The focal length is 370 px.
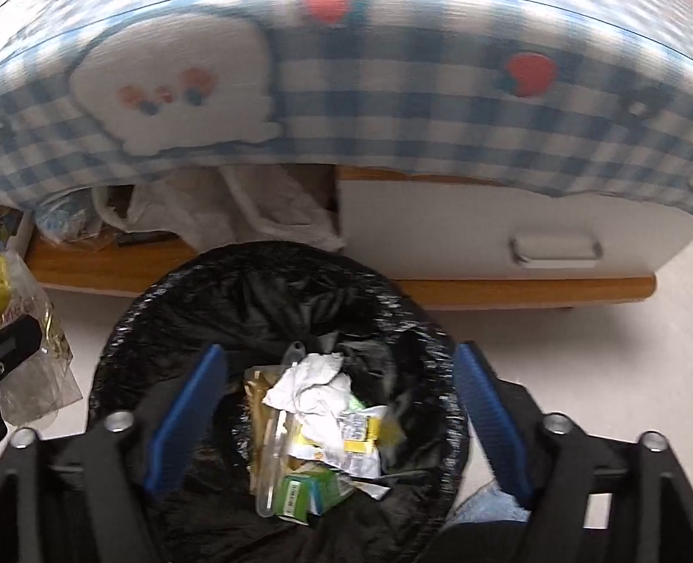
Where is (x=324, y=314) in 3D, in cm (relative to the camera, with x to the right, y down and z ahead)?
(-1.9, 3.0, 33.3)

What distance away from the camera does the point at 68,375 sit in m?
0.157

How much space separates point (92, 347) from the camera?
50.9 cm

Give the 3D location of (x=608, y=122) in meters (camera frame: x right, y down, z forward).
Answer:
(0.123, -0.072, 0.129)

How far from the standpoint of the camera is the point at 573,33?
0.097m

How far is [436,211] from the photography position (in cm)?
26.9

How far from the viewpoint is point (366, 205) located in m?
0.264

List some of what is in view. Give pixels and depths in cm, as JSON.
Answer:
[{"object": "crumpled white tissue", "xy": [309, 384], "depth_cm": 39.3}]

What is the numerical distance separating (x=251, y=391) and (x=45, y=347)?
0.993 ft

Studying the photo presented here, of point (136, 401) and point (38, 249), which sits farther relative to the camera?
point (38, 249)

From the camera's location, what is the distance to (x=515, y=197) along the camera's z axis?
0.825ft

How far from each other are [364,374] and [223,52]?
12.73 inches

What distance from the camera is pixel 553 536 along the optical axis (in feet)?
0.149

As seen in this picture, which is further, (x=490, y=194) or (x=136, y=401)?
(x=136, y=401)

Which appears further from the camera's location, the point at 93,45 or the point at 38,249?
the point at 38,249

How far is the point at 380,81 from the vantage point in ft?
0.418

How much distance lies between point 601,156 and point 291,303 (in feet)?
0.883

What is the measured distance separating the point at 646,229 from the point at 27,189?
52.7 cm
